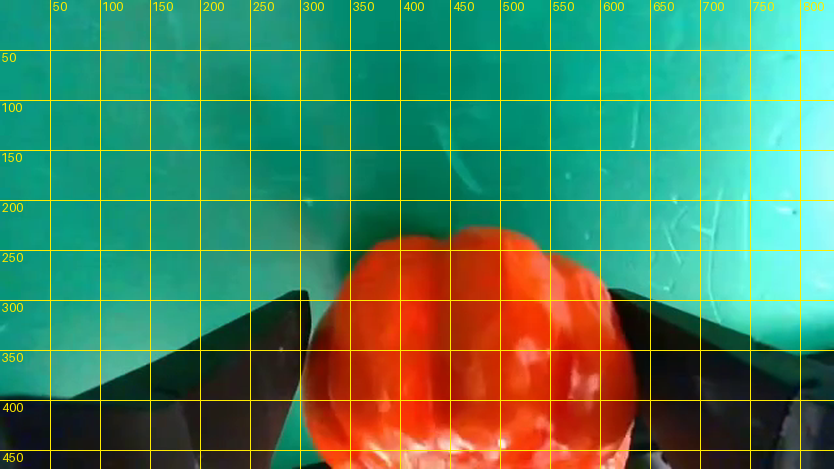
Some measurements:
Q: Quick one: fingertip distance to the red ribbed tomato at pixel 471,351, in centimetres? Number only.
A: 3
